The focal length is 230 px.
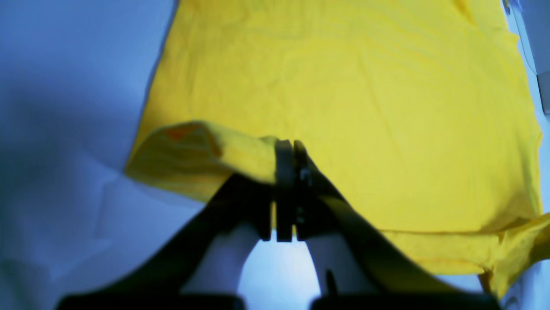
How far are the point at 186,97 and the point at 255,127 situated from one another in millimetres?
64

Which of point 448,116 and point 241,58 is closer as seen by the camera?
point 241,58

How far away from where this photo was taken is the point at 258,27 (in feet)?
0.781

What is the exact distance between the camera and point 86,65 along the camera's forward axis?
0.180m

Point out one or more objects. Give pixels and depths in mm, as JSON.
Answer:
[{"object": "T-shirt", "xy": [343, 86], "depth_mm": 262}]

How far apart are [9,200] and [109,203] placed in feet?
0.191

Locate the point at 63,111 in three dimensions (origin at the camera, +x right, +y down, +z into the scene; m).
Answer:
(-0.159, -0.034, 0.169)

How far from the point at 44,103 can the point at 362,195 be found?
11.04 inches

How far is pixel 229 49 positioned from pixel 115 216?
0.559 feet

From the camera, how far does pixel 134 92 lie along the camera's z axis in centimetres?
18.7

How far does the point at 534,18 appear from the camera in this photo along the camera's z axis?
510 mm

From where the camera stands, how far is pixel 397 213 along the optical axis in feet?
0.859

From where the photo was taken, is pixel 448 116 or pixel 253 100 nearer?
pixel 253 100

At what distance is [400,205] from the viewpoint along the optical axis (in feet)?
0.871

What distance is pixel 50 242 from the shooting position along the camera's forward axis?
0.153 meters

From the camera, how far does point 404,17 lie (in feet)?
1.086

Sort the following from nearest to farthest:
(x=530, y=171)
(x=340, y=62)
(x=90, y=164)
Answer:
1. (x=90, y=164)
2. (x=340, y=62)
3. (x=530, y=171)

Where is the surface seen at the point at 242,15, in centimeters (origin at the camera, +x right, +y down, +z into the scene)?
(-3.7, -14.3, 23.5)
